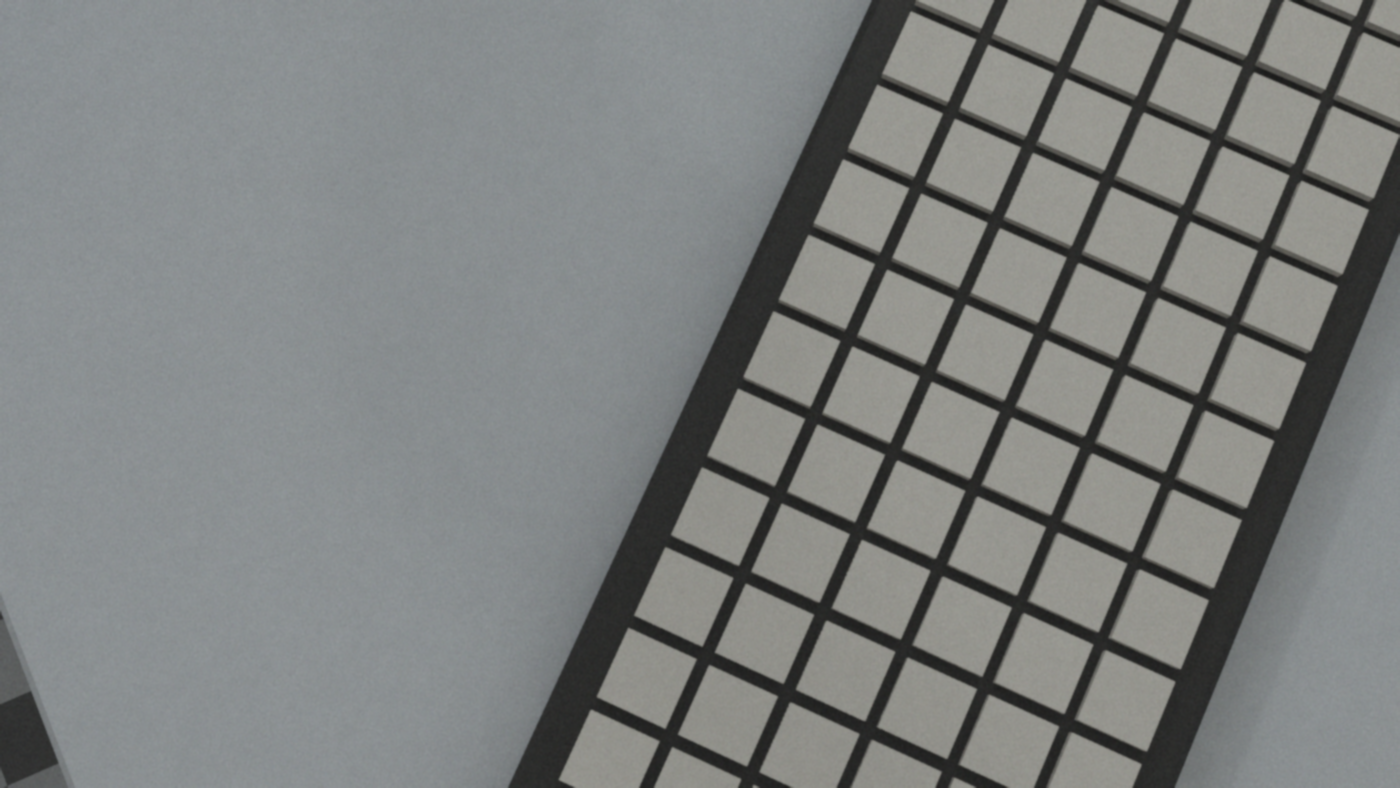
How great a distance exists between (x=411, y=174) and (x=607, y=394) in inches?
2.71

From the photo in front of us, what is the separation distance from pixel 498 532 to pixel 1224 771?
0.169 m

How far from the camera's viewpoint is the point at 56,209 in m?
0.439

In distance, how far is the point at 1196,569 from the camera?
410 mm

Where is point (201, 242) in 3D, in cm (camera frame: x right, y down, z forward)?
(-11.5, -3.5, 43.8)

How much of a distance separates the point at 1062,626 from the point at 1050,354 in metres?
0.059

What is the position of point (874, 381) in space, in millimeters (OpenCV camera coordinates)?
(38, -3, 417)

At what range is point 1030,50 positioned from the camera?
0.429 metres

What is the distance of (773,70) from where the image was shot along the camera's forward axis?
445mm

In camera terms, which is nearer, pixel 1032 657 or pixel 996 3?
pixel 1032 657

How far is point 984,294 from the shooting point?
42.0 centimetres

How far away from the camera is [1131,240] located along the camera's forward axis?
422 mm

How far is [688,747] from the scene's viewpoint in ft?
1.334

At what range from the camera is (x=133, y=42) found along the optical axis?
445 mm

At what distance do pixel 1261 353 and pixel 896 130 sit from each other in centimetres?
9.4

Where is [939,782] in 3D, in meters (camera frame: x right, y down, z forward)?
(0.051, 0.083, 0.406)

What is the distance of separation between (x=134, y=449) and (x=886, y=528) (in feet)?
0.557

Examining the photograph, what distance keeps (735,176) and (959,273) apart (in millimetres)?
58

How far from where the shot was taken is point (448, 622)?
1.392 feet
